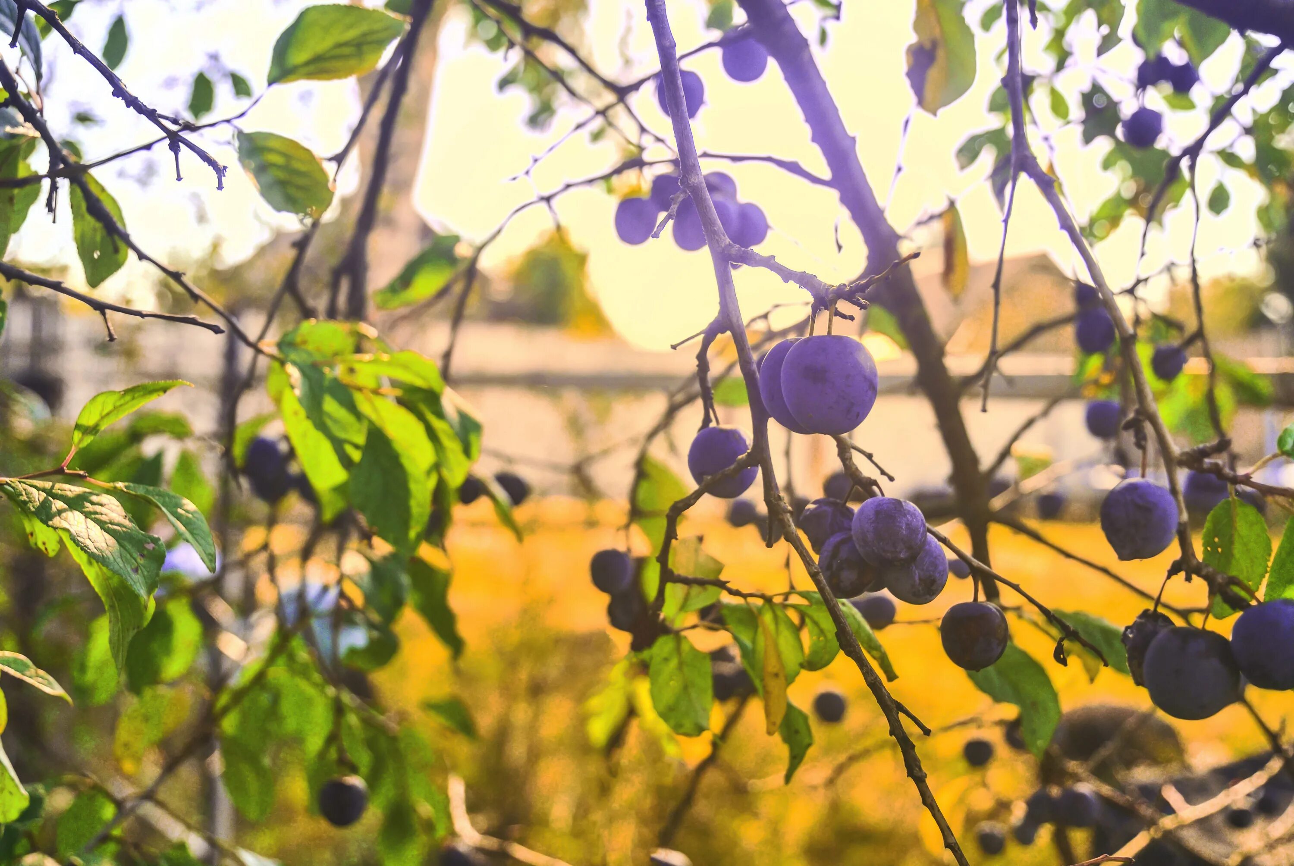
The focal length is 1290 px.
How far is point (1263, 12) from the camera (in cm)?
39.9
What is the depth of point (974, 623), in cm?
41.0
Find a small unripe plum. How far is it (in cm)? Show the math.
Position in the image: (830, 382)
Edges: (821, 334), (839, 433)
Apparent size = √((839 - 821)² + (433 - 334)²) = 101 px
Real size ≈ 2.6 cm
Depth = focal length · real size / apparent size = 1290 · 2.6 / 101 = 33.2 cm
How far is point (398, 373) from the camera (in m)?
0.490
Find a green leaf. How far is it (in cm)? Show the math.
Position in the image: (1236, 547)
Edges: (1233, 613), (1236, 499)
Apparent size = √((1236 - 1233)² + (613 - 499)²) = 114 px
Real size ≈ 3.5 cm
Depth = focal length · real size / apparent size = 1290 · 3.5 / 114 = 39.6 cm
